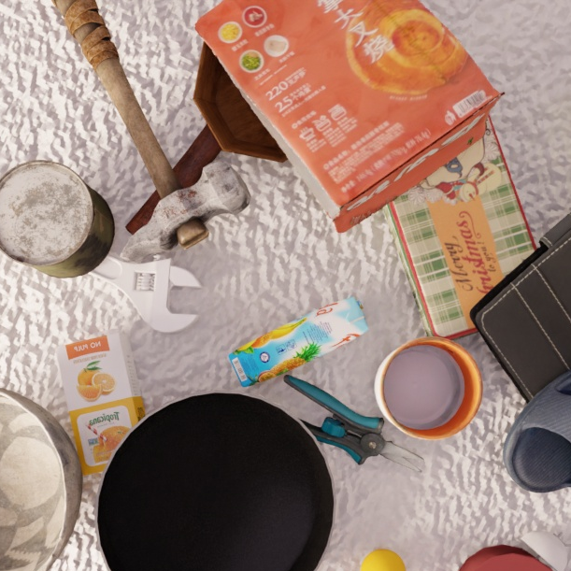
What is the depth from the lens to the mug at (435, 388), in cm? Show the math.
Edges: (374, 388), (482, 388)
Real span across the line of sight ≈ 9.2 cm
Apparent span = 482 - 374 = 108 px
Focal length ≈ 860 px
Depth = focal length * real span / apparent span = 860 * 9.2 / 108 = 73.3 cm
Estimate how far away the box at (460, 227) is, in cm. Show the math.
Edges: (489, 117), (429, 334)
Real span across the line of sight ≈ 20.1 cm
Apparent span = sqrt((489 - 429)^2 + (334 - 117)^2) = 225 px
Depth = focal length * real span / apparent span = 860 * 20.1 / 225 = 76.8 cm
